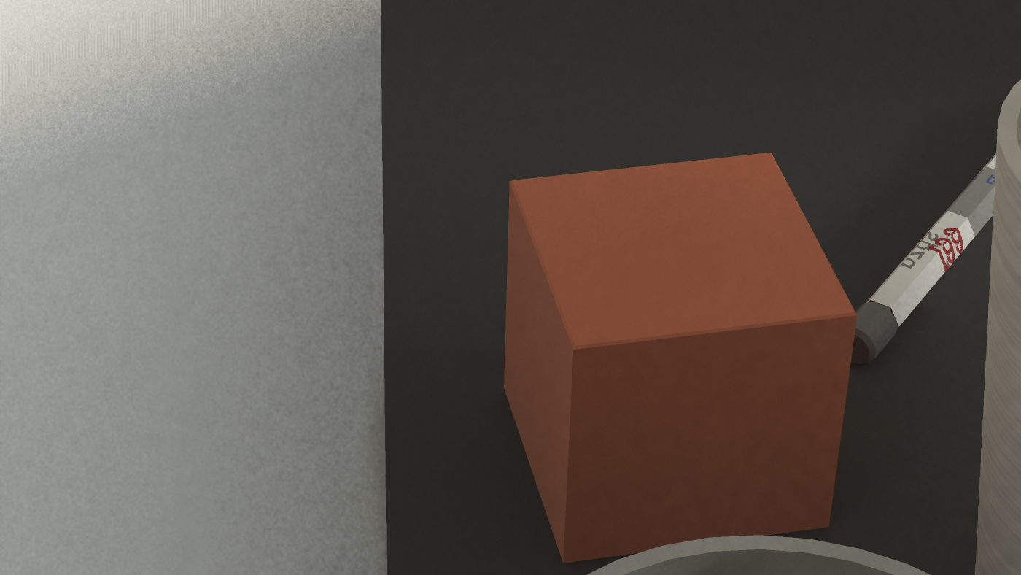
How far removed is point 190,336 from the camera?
13.71 inches

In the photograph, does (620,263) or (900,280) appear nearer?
(620,263)

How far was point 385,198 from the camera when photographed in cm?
57.9

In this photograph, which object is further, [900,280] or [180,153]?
[900,280]

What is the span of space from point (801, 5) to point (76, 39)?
37.3 cm

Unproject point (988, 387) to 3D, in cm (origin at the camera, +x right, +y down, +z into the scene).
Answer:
(8.3, 1.7, 44.0)

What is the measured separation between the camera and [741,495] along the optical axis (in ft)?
1.587

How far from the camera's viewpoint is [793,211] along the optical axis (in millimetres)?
487

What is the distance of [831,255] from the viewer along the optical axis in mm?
566

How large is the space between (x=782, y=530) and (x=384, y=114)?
0.167m

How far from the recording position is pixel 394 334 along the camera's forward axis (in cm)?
54.0

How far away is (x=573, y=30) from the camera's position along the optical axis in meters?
0.639

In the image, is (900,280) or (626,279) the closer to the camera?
(626,279)

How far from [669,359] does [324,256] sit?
0.105m

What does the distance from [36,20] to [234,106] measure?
4.7cm

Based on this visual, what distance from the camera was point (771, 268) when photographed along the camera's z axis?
472 mm

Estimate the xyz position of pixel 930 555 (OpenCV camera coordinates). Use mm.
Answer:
(81, 52, 489)

